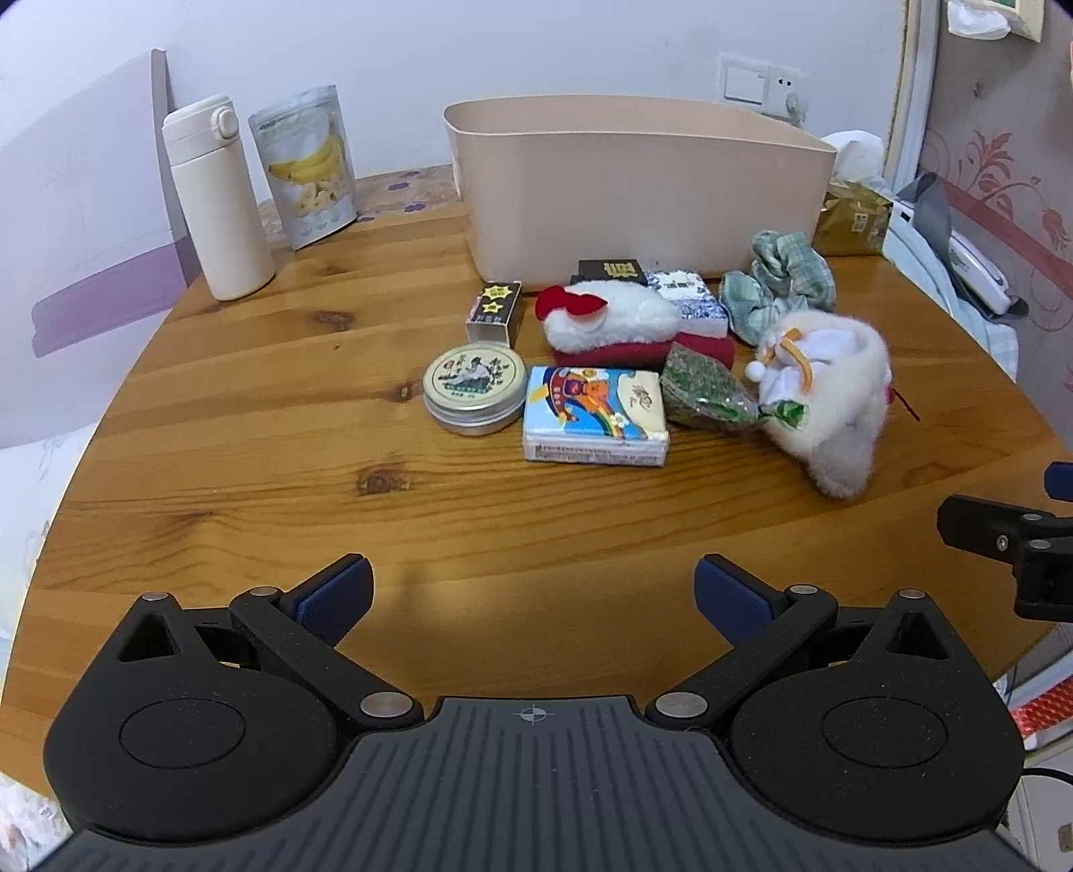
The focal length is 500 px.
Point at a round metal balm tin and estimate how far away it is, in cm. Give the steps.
Location: (475, 386)
Edges: (423, 389), (526, 389)
Size in pixels = 526 - 423 = 103 px
Real size: about 5.0 cm
Distance from the camera = focal length * real size / size in pixels = 500 * 5.0 / 103 = 24.3 cm
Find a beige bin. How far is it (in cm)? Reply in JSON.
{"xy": [661, 183], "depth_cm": 27.5}
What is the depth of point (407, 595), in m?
0.186
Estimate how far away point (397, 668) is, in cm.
16.5
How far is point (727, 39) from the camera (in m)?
0.517
